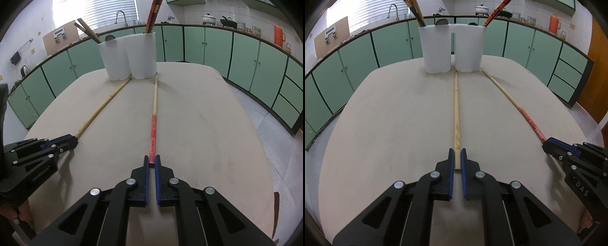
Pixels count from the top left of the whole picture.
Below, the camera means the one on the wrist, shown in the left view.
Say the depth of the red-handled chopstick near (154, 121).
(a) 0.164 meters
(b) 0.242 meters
(a) 0.164 meters
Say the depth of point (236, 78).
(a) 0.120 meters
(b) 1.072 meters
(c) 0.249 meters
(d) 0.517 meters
(b) 1.072 meters
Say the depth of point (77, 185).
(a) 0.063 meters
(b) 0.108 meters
(b) 0.108 meters
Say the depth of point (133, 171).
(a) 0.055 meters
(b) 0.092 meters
(b) 0.092 meters
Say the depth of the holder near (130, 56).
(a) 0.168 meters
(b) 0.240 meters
(b) 0.240 meters
